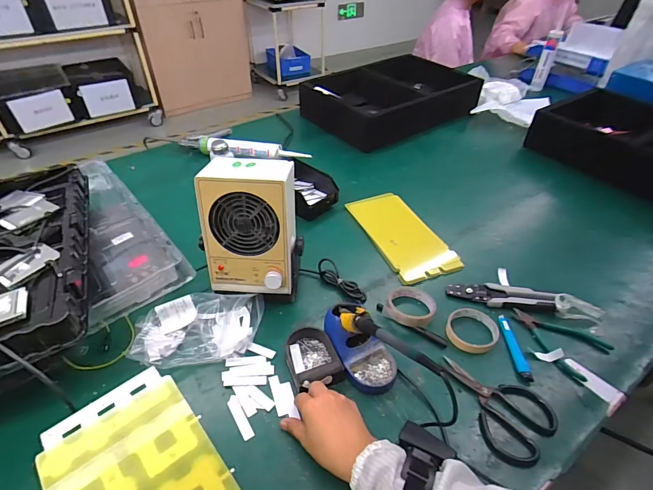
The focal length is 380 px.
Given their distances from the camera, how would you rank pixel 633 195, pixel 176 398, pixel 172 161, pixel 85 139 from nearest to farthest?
pixel 176 398, pixel 633 195, pixel 172 161, pixel 85 139

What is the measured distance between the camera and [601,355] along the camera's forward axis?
0.618 m

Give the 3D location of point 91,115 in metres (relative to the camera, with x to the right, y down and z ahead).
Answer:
(-1.474, -0.812, 2.364)

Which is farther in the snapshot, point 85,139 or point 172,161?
point 85,139

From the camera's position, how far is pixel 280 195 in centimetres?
56.6

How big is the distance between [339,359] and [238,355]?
0.169 meters

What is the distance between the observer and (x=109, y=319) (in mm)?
556

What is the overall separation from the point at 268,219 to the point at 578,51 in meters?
1.380

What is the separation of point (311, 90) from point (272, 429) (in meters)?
0.981

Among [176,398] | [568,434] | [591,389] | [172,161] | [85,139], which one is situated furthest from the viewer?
[85,139]

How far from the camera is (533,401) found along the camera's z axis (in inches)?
22.06

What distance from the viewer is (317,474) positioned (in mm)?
483

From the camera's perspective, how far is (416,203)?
89.2cm

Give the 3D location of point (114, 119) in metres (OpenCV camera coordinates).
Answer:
(-1.392, -0.825, 2.480)

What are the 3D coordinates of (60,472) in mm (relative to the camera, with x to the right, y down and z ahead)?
(-256, 219, 363)

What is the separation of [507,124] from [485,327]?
2.628 ft

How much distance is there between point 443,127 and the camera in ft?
4.090

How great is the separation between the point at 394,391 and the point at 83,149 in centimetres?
265.2

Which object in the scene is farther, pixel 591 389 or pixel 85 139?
pixel 85 139

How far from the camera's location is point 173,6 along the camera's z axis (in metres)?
2.381

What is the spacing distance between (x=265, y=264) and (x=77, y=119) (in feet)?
7.828

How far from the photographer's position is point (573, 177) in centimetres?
102.9

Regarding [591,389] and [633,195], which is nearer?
[591,389]
